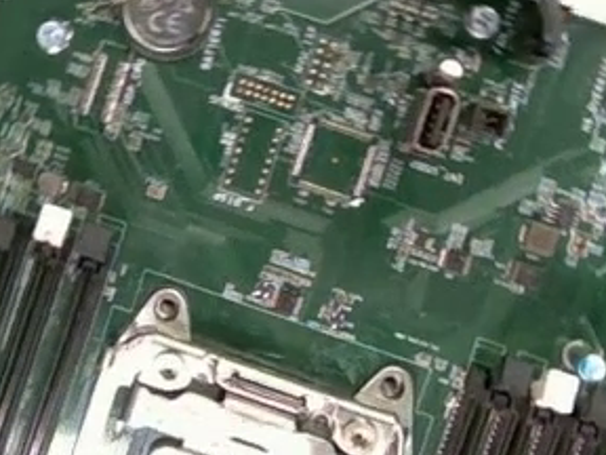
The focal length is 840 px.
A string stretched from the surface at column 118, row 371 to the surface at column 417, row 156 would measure 3.4 inches.
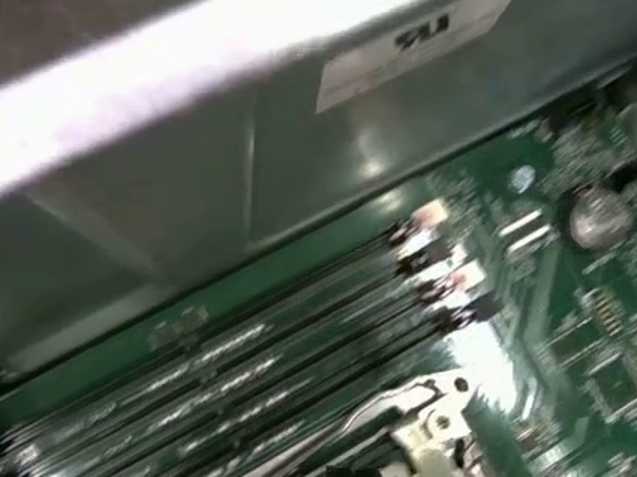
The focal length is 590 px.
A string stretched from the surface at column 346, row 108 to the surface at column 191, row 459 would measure 4.6 inches.
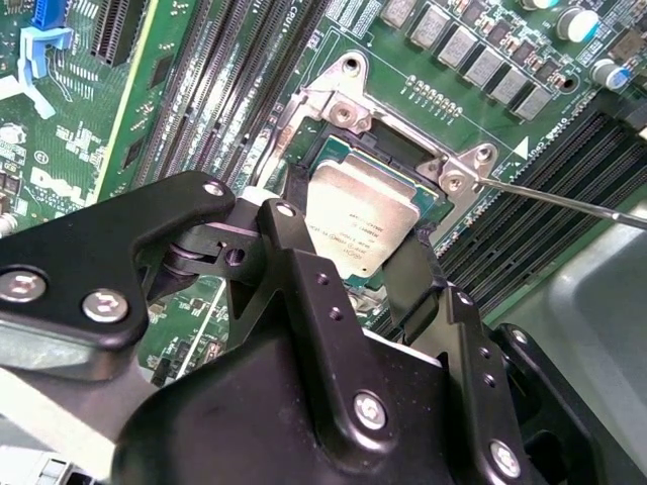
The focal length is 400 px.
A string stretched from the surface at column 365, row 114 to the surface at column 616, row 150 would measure 3.4 inches.
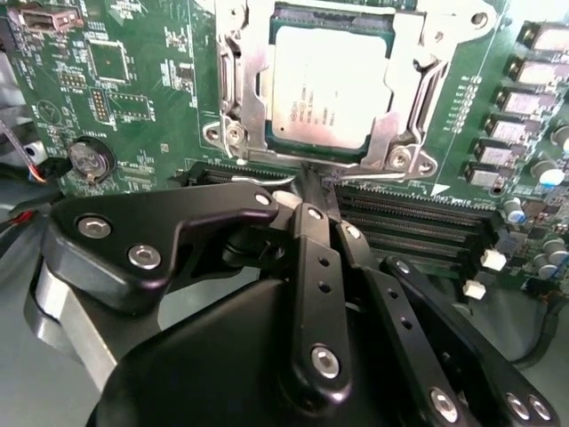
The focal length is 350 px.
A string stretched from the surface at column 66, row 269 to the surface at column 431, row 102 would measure 4.9 inches.
